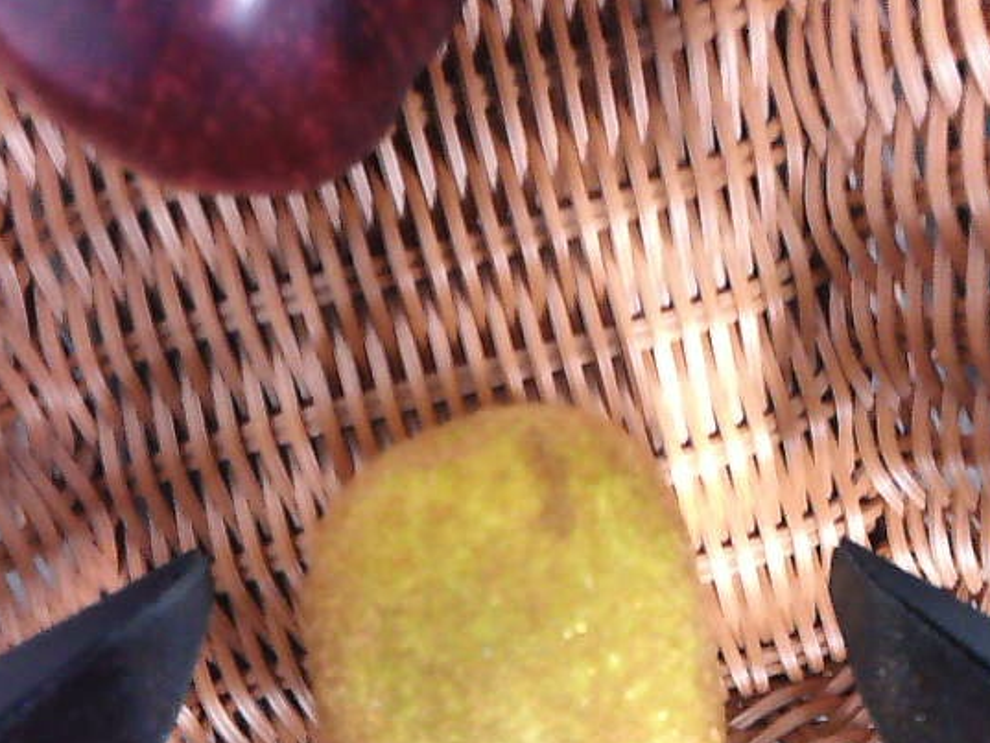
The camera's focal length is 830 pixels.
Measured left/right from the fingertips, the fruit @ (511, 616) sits 0.1 inches to the left.
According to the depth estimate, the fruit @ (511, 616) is 4.1 inches from the camera.
